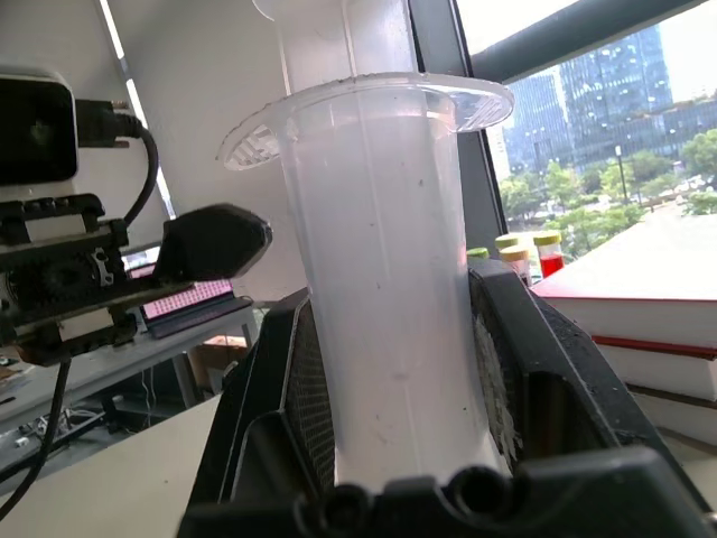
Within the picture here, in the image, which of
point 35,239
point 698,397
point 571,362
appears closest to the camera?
point 571,362

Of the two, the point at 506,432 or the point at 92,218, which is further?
the point at 92,218

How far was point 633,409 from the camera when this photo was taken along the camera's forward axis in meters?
0.061

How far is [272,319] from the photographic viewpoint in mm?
85

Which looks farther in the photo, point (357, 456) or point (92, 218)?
point (92, 218)

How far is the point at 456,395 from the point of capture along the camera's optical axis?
84mm

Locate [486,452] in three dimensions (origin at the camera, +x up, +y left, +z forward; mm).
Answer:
(-36, -26, 86)

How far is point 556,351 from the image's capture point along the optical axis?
6.3cm

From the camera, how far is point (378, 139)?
2.95 inches

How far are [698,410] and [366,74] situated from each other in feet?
1.077

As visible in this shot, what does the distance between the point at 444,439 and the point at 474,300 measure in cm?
2.7

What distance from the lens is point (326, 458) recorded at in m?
0.076

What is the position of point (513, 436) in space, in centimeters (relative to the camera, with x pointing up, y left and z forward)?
(-2.6, -2.5, 6.8)

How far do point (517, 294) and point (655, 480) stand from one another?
0.032 meters

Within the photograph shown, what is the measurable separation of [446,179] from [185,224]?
0.111 metres

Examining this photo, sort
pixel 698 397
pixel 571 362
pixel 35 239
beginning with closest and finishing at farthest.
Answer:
pixel 571 362, pixel 35 239, pixel 698 397

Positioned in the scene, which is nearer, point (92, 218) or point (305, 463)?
point (305, 463)

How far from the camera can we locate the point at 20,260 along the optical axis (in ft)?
0.493

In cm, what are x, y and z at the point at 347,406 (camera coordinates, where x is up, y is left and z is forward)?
(-2.6, 0.1, 8.4)

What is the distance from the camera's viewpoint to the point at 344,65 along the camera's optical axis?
0.259 feet

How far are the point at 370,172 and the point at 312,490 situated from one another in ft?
0.167

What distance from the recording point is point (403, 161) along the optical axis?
0.076m
